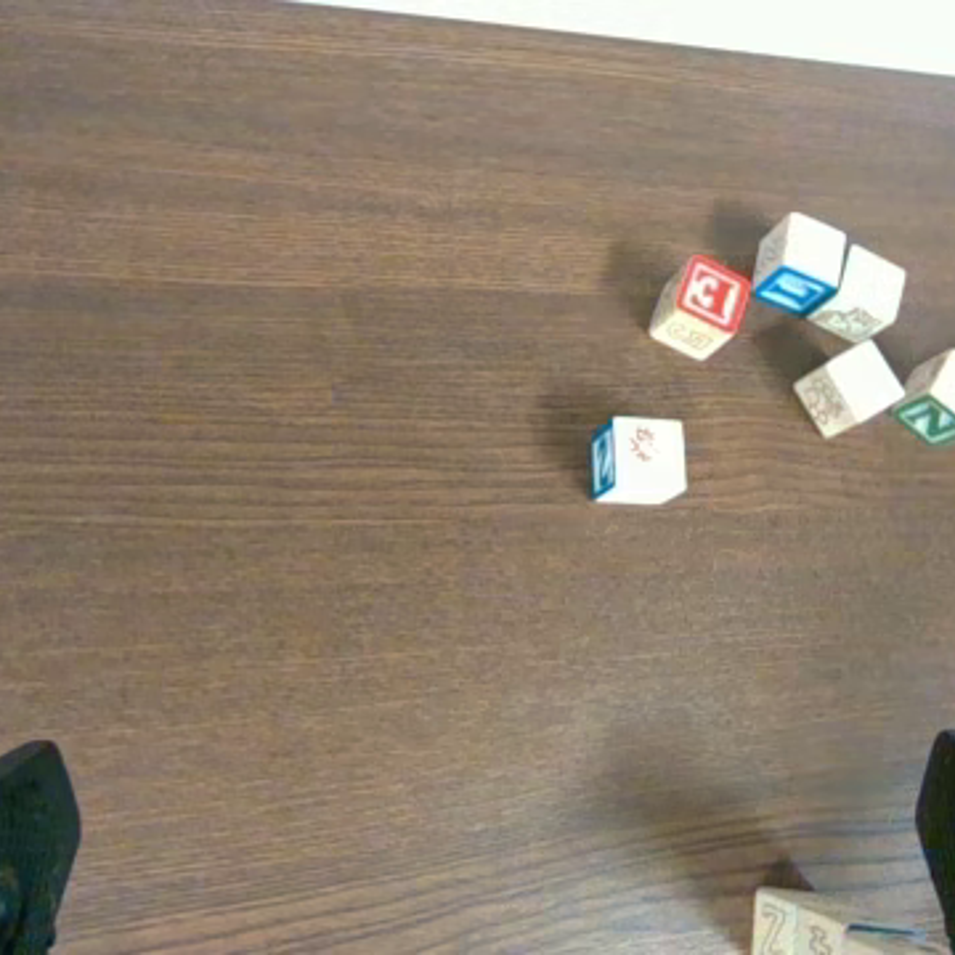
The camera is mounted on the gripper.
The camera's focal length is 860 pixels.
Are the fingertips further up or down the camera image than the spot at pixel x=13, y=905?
up

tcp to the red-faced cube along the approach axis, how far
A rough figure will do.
about 12in

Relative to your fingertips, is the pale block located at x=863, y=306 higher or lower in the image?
higher

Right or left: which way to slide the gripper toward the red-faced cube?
right

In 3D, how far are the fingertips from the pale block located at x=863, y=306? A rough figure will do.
about 15in

